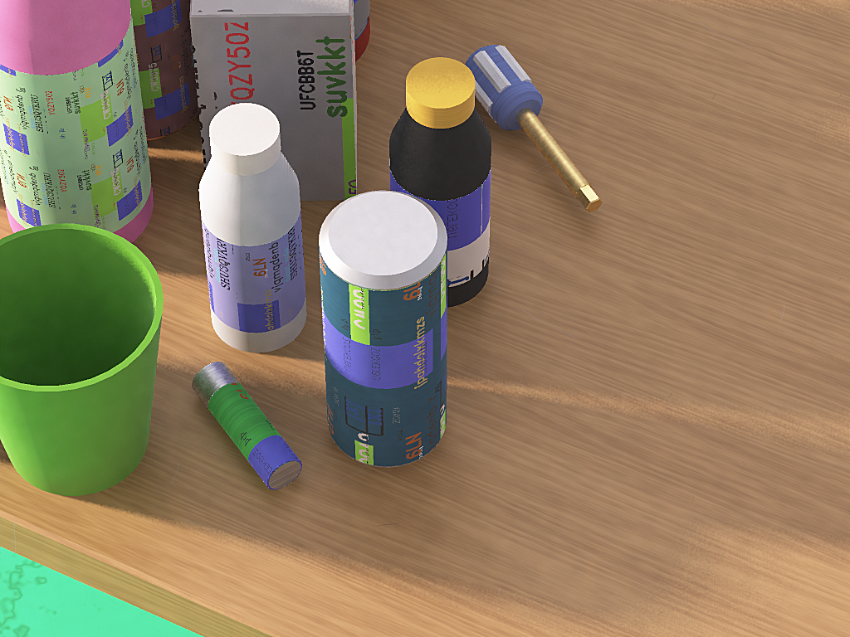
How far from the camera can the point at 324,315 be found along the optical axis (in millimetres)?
1210

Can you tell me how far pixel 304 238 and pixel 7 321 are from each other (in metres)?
0.165

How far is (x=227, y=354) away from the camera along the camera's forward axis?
1.309 meters

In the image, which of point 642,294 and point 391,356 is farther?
point 642,294

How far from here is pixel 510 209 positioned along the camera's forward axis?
136.2 centimetres

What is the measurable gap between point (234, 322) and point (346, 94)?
11.6cm

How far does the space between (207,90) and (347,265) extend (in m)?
0.171

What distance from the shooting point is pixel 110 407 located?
3.953 ft

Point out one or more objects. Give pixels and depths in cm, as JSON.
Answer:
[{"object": "cup", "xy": [70, 337], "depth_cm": 127.6}, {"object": "bottle", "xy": [447, 166], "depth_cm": 125.2}]

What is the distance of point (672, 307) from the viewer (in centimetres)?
132.5

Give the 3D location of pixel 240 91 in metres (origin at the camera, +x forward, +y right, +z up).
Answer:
(1.304, -0.084, 0.103)

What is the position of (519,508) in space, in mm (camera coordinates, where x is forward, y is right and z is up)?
(1256, 41, -83)

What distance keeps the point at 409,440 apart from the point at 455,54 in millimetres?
253

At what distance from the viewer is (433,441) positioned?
49.87 inches

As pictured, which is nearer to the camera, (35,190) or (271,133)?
(271,133)

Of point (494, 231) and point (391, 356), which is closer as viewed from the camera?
point (391, 356)

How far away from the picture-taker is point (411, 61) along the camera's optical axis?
1422 mm

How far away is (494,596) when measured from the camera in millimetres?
1228
